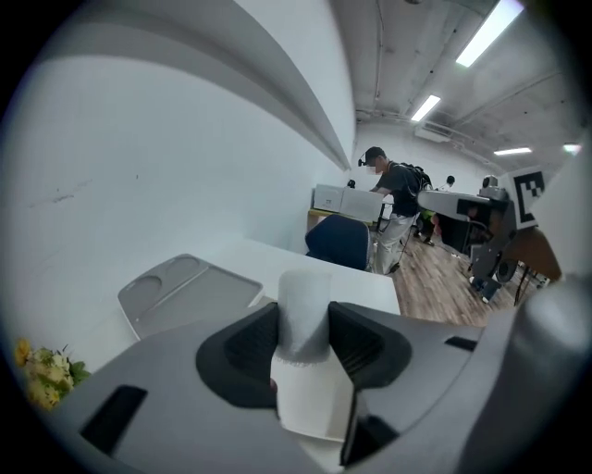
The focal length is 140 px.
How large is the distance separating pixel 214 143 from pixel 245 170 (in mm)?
168

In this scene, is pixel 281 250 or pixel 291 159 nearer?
pixel 281 250

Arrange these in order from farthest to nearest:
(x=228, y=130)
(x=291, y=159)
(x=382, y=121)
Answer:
(x=382, y=121)
(x=291, y=159)
(x=228, y=130)

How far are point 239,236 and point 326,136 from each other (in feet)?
4.302

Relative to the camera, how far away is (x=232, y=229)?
0.521 m

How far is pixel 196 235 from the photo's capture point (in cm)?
38.1

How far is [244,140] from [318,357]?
0.618m

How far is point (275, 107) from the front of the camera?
0.528 meters

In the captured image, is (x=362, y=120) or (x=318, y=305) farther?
(x=362, y=120)

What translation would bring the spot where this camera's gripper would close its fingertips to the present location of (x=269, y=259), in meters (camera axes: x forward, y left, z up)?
(0.357, 0.100, -0.027)

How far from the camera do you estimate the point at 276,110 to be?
0.540 metres

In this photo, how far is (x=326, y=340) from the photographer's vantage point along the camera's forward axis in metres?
0.085

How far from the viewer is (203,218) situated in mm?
392

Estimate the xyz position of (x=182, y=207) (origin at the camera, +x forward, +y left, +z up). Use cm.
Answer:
(31.9, 31.4, 7.9)

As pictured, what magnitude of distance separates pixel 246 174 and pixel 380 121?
4879 mm

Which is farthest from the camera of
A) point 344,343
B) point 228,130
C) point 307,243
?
point 307,243

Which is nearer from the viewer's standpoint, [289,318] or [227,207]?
[289,318]

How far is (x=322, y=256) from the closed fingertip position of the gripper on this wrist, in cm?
79.0

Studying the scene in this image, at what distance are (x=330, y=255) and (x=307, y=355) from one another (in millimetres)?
791

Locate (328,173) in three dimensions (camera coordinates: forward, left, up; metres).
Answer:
(1.809, -0.445, 0.868)

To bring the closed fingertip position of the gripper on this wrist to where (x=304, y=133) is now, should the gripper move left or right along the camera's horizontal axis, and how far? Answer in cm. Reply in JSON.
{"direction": "right", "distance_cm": 5.1}

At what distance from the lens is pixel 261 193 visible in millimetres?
635

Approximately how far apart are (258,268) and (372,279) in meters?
0.362

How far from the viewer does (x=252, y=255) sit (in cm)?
47.6

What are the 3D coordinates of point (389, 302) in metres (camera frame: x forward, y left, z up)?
(0.313, -0.250, -0.177)

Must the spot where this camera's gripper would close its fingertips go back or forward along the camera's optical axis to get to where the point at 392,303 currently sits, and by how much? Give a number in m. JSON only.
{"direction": "forward", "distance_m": 0.198}

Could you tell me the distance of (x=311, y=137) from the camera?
100.1 centimetres
